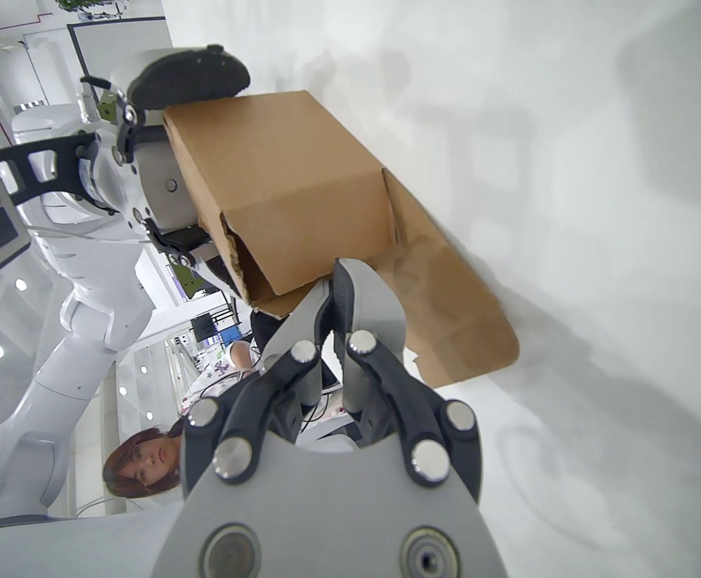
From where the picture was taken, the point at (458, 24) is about 8 cm away.
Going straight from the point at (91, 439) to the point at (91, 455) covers 23 cm.
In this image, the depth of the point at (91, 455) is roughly 358 cm.
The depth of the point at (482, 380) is 13 cm.
